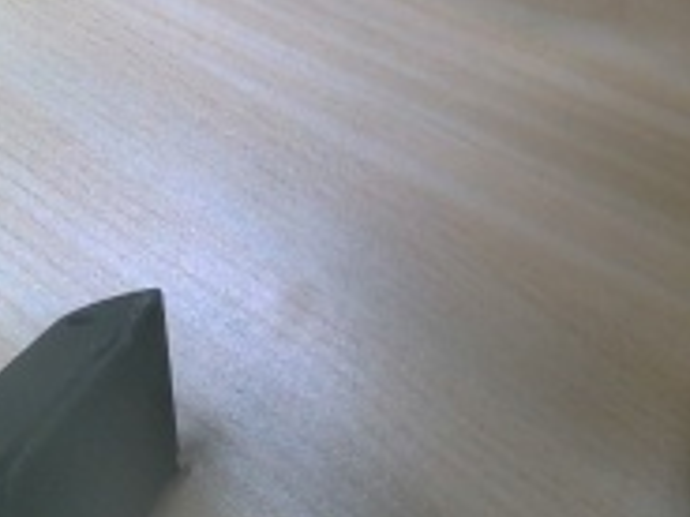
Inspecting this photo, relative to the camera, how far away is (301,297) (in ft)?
0.381

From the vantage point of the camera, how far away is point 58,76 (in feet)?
0.463

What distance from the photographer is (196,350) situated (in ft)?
0.372

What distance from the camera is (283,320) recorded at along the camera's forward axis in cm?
11.5

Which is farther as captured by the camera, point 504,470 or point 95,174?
point 95,174

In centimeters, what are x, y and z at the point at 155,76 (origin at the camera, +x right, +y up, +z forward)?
(-3.1, 3.0, 14.0)

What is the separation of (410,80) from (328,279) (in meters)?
0.039

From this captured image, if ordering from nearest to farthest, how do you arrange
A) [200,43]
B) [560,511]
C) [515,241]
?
[560,511] → [515,241] → [200,43]

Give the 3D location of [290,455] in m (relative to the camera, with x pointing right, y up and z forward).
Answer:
(-0.007, -0.025, 0.105)

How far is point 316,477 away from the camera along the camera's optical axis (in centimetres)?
10.3

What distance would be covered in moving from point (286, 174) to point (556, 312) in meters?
0.046

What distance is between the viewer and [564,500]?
0.099 m

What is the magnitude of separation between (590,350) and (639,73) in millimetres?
52

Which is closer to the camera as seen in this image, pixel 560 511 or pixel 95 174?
pixel 560 511

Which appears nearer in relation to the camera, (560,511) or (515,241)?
(560,511)

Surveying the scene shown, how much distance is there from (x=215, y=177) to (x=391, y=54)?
3.7cm

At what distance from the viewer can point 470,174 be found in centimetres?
12.5

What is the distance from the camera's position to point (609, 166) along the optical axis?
0.407 feet

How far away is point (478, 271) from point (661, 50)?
0.178 ft

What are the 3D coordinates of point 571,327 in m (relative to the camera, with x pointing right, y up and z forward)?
(0.032, -0.010, 0.111)

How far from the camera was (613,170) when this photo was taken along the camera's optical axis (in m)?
0.124

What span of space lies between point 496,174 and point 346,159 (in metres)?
0.023

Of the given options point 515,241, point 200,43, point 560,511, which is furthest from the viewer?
point 200,43
